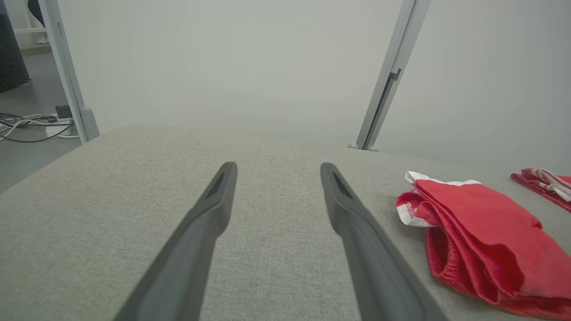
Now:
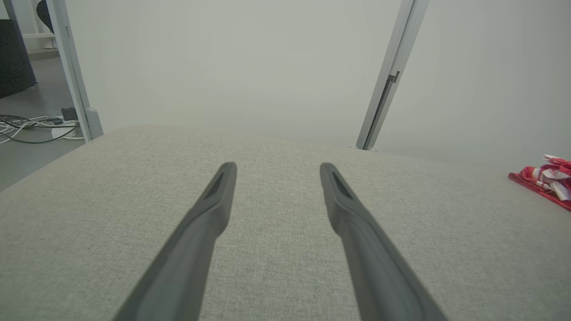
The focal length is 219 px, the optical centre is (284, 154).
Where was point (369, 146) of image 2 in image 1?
[369, 144]
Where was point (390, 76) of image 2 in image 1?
[391, 73]
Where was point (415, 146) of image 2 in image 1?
[416, 145]
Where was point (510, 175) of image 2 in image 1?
[512, 176]
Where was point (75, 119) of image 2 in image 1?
[69, 117]
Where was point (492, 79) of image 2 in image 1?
[494, 77]
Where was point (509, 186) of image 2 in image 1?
[512, 187]
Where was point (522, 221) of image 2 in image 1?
hidden
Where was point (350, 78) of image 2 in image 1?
[351, 75]
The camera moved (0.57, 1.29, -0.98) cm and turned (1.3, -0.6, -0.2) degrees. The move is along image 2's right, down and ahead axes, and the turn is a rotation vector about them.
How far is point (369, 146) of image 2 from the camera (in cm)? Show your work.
In image 1: (369, 144)
Lens distortion: small
With the camera's turn undone = (369, 144) rotated by (-1.3, 0.6, 0.2) degrees = (372, 149)
Disparity in x = 372 - 369 = 3 px, too small to triangulate
Depth by eye ~ 76.9 cm
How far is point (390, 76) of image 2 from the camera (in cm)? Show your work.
In image 1: (391, 73)
Lens distortion: small
With the camera's turn undone = (391, 73) rotated by (-1.3, 0.6, 0.2) degrees = (393, 79)
Disparity in x = 393 - 390 = 3 px, too small to triangulate
Depth by eye ~ 66.5 cm
